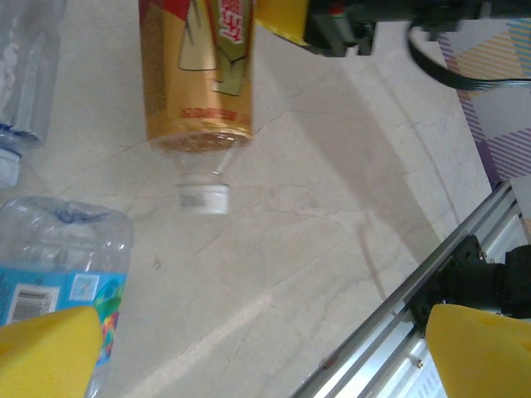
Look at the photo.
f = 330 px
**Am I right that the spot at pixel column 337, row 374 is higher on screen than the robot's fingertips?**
No.

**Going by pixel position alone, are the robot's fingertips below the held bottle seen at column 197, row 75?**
Yes.

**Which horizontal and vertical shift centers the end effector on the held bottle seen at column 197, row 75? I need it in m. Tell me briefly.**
Slide 0.034 m left and 0.056 m up.

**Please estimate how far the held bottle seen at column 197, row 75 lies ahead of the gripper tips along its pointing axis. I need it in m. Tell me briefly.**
Estimated 0.117 m.

